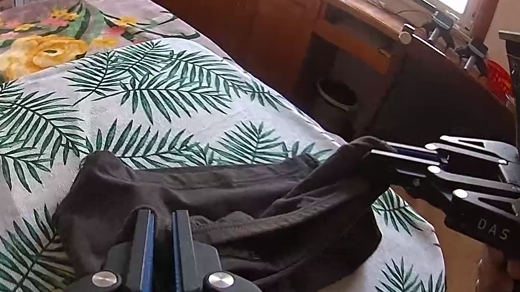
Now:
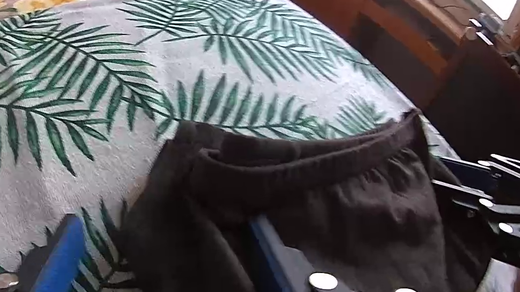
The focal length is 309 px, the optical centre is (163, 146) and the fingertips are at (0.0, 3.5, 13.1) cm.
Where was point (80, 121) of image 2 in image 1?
[34, 161]
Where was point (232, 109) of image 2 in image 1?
[133, 144]
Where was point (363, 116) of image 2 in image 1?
[247, 137]
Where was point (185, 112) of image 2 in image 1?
[100, 150]
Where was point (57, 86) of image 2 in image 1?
[20, 139]
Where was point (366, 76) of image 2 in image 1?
[262, 103]
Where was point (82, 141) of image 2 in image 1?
[35, 172]
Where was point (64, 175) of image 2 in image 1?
[24, 192]
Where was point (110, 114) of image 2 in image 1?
[53, 155]
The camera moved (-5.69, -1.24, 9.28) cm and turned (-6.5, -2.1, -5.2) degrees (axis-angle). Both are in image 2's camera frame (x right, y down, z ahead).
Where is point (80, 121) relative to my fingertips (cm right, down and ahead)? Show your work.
Same point in image 1: (34, 161)
Lens distortion: too large to triangulate
Depth ≈ 16.1 cm
Right of the camera ≈ -4.5 cm
Down from the camera ≈ -1.3 cm
Offset = (right, down, depth) − fingertips = (-4.5, -1.3, 16.1) − (0.0, 3.5, 13.1) = (-4.5, -4.8, 3.0) cm
Between the fingers? no
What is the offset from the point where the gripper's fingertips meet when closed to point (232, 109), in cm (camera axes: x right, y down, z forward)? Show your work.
Same point in image 1: (133, 144)
Lens distortion: small
With the camera's turn undone = (133, 144) rotated by (6.5, 2.1, 5.2) degrees = (146, 107)
Disparity in x = 146 − 232 = -86 px
Pixels from centre = 146 − 163 = -17 px
Depth = (focal length × move right − pixels from centre × move ahead) / disparity = (309 × (-5.69) − (-17) × 9.28) / (-86) = (-1758.21 − (-157.76)) / (-86) = -1600.45 / (-86) = 18.6 cm
Right of the camera = (x − centre x) × depth / focal length = (232 − 163) × 18.6 / 309 = 4.2 cm
Down from the camera = (y − centre y) × depth / focal length = (109 − 146) × 18.6 / 309 = -2.2 cm
Offset = (right, down, depth) − fingertips = (4.2, -2.2, 18.6) − (0.0, 3.5, 13.1) = (4.2, -5.7, 5.5) cm
Between the fingers? no
